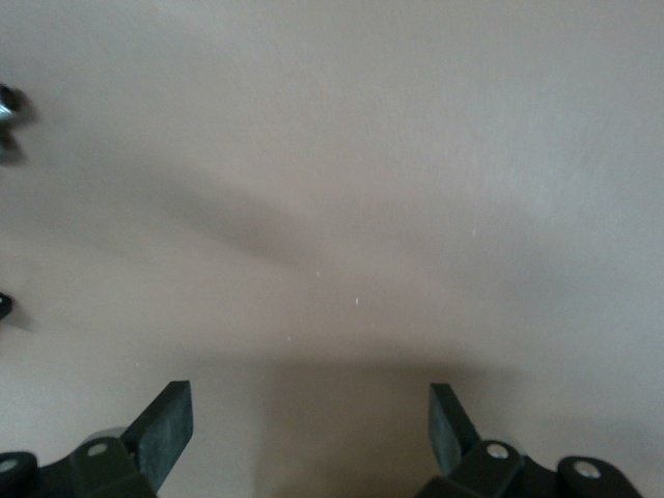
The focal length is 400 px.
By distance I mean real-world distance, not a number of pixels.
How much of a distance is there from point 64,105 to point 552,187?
1.042 ft

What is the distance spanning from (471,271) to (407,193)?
7.6cm

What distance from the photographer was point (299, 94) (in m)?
0.25

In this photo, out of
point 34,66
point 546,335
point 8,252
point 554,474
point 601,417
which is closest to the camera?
point 554,474

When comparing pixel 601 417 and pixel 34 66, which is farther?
pixel 601 417

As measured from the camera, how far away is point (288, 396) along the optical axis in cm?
32.5

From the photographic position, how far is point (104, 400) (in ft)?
1.05

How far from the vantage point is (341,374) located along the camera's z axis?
319 millimetres

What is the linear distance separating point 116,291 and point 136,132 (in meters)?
0.12

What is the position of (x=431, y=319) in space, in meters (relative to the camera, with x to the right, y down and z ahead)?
(0.072, 0.050, 0.304)

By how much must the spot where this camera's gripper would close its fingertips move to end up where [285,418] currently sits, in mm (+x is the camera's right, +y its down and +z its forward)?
(-31, 75, 169)

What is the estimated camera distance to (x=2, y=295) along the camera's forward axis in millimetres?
286

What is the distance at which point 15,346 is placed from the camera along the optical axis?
30.1 cm

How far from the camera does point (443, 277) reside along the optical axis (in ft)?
0.96

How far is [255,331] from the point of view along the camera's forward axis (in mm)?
303

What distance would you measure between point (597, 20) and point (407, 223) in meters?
0.16

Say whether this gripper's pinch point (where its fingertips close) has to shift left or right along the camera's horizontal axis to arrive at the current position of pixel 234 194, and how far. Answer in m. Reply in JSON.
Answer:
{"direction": "left", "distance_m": 0.056}

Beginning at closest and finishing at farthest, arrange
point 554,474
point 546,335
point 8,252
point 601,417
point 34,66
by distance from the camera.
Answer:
point 554,474
point 34,66
point 8,252
point 546,335
point 601,417

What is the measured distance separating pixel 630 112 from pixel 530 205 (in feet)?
0.27

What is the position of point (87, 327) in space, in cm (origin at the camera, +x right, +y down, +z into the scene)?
(-18.5, 5.5, 29.8)

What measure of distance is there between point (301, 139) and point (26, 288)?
224 mm

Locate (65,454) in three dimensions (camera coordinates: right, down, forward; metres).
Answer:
(-0.230, 0.172, 0.340)

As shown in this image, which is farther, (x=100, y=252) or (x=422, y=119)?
(x=100, y=252)

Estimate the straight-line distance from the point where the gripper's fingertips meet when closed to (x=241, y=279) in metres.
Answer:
0.14

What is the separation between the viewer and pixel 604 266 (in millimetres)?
293

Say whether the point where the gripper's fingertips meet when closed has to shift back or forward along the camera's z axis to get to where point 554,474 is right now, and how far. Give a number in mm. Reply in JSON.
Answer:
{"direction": "back", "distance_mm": 64}
